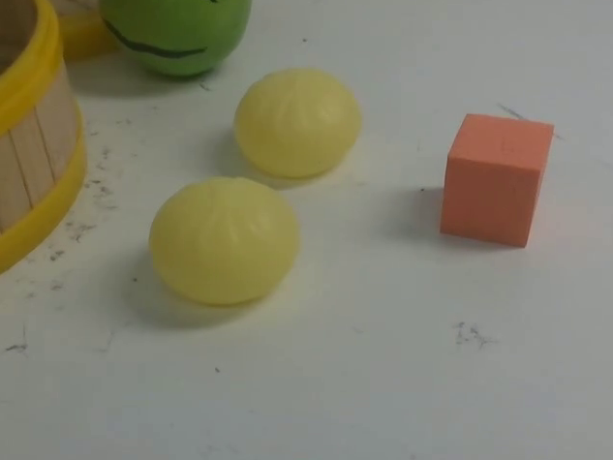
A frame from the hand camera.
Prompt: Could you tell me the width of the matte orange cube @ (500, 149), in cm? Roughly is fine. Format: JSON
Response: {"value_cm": 3}

